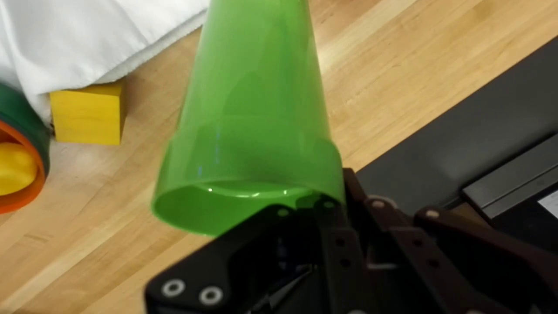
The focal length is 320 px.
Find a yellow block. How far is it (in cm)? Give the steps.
Position in the image: (87, 115)
Opposite edges: (86, 87), (91, 143)
Apparent size = sqrt((91 - 86)^2 + (143 - 87)^2) = 56 px
Real size ≈ 5.1 cm
Distance = focal length * real size / apparent size = 320 * 5.1 / 56 = 29.1 cm
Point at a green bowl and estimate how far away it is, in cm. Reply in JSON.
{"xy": [21, 106], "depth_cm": 27.1}
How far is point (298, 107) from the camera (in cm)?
13.6
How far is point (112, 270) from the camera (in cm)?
47.7
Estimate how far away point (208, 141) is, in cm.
11.7
